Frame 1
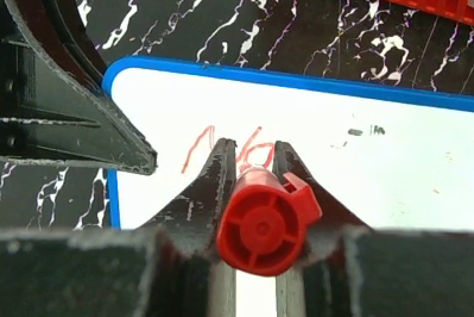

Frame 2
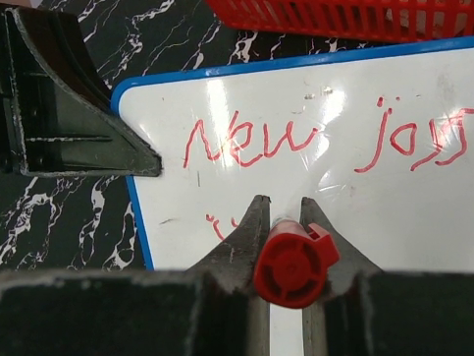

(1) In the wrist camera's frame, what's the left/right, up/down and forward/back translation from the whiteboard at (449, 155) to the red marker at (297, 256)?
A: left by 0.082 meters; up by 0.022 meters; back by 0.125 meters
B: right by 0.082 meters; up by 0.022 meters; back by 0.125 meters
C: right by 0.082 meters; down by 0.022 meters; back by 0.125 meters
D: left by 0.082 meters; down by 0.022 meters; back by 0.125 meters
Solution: D
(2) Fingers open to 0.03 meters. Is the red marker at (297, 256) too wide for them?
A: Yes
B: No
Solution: B
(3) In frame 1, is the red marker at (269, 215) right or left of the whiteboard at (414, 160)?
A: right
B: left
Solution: B
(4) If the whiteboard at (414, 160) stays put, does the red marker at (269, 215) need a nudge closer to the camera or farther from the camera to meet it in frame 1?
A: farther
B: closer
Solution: A
